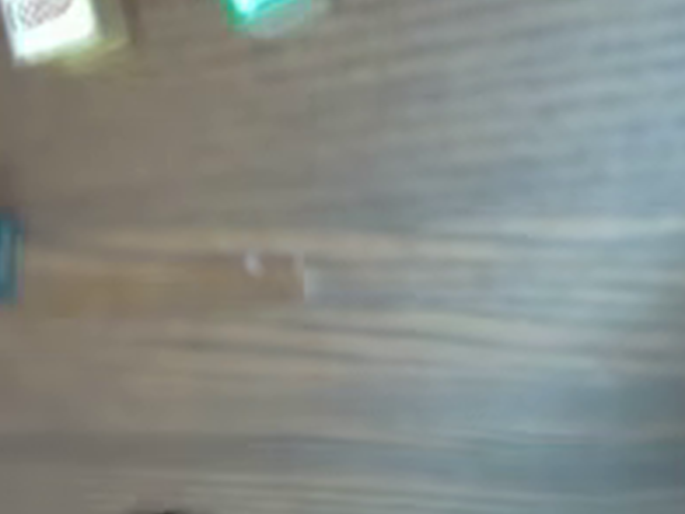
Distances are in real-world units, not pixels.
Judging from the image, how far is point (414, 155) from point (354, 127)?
Close to 0.024 m.

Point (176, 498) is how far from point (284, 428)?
It's about 0.048 m.

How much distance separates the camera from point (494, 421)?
It's roughly 0.390 m from the lens.

